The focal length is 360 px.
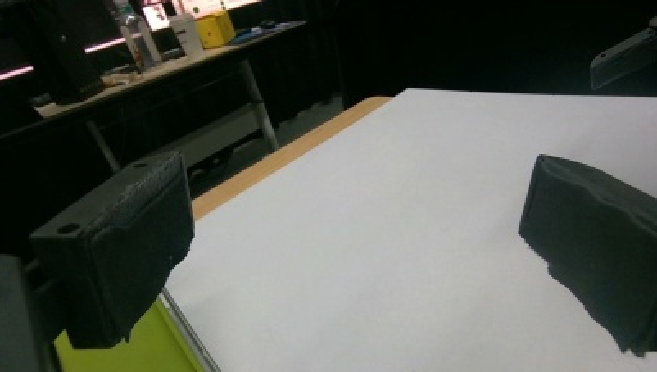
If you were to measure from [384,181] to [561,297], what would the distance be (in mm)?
220

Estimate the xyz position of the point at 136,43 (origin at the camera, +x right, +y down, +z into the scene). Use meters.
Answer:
(-0.661, -0.492, 1.217)

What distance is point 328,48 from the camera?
8.712 feet

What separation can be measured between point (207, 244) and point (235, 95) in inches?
69.43

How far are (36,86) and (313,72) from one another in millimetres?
1715

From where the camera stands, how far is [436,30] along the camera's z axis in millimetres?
1101

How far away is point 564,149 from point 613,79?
0.150 meters

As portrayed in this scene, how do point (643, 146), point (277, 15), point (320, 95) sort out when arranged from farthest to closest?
1. point (320, 95)
2. point (277, 15)
3. point (643, 146)

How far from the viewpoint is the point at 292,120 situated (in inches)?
101.74

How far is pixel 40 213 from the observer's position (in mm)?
1411

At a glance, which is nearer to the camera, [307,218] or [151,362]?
[151,362]

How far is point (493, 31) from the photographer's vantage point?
3.137ft

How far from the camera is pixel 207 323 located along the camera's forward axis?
301 mm

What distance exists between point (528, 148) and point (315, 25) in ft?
3.903

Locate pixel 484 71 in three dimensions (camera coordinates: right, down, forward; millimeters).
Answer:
(457, -337, 1032)

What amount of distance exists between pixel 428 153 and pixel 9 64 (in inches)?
58.55

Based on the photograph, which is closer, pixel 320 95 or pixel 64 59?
pixel 64 59

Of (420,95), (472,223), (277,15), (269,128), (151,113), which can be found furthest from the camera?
(277,15)

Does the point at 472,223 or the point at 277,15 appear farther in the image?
the point at 277,15

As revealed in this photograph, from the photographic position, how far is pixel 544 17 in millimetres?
839

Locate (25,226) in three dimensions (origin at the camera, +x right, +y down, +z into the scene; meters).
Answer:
(-1.194, 0.161, 1.399)

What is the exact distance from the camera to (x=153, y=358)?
0.241 metres

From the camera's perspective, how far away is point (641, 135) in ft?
1.246
